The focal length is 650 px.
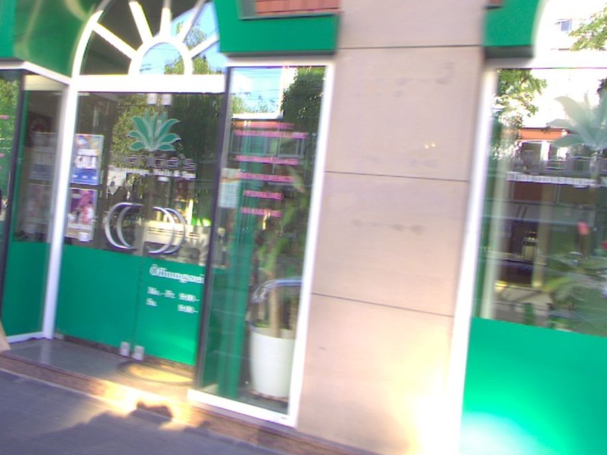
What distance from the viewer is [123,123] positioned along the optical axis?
30.0ft

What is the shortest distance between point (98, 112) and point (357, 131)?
5.65 meters

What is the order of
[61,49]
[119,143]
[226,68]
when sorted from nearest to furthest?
1. [226,68]
2. [61,49]
3. [119,143]

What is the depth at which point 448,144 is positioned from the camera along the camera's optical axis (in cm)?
379

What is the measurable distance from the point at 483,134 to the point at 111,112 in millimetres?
6251

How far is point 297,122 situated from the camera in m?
10.1

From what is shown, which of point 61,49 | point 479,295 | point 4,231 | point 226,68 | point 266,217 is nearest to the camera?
point 4,231

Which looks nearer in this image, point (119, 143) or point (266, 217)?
point (266, 217)

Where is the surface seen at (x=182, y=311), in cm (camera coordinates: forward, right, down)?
(511, -97, 65)

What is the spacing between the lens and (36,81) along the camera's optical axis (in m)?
5.51

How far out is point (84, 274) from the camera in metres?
5.45

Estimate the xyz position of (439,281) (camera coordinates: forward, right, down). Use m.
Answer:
(3.79, 0.75, 0.29)

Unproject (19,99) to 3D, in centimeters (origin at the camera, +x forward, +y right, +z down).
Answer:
(508, -232, -101)

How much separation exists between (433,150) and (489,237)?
1.96ft

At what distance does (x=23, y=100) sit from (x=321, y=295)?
3.00 metres

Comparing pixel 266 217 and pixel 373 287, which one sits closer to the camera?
pixel 373 287

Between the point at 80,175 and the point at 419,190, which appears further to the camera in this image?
the point at 80,175

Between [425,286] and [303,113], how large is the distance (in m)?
6.56

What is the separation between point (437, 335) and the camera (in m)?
3.76

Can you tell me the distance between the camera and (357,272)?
12.9 feet

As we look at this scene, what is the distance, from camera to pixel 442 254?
376 centimetres

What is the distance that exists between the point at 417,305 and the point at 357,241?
1.61 ft

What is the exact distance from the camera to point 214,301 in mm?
4530
